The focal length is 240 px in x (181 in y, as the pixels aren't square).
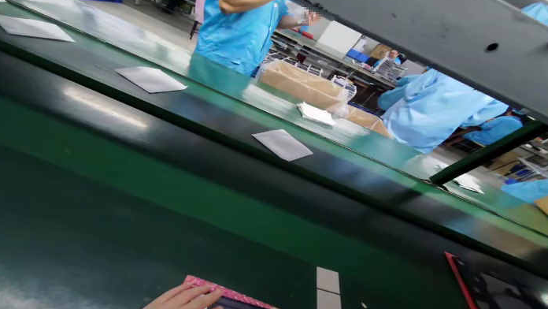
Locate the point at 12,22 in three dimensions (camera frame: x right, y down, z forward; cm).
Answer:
(-81.2, -54.2, 75.0)

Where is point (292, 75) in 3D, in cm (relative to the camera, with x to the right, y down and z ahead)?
(11.4, -67.4, 165.7)

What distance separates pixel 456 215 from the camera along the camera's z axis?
1.156m

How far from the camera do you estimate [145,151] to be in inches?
20.40

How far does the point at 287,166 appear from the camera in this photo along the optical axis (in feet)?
2.245

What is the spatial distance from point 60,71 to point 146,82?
22.3cm

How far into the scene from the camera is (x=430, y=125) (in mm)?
1636

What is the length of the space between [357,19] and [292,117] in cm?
90.7

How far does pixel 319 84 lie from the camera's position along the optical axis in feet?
5.435

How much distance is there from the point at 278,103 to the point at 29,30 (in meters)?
0.913

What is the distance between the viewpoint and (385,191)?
1.079 meters

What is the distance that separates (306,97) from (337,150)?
50.1 centimetres

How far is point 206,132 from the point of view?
2.334ft

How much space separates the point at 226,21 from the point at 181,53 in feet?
1.353

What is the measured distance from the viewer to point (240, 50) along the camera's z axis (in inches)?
51.29

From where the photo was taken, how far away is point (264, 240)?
43.9 centimetres

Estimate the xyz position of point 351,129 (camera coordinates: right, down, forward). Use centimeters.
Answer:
(37.9, -15.8, 126.5)
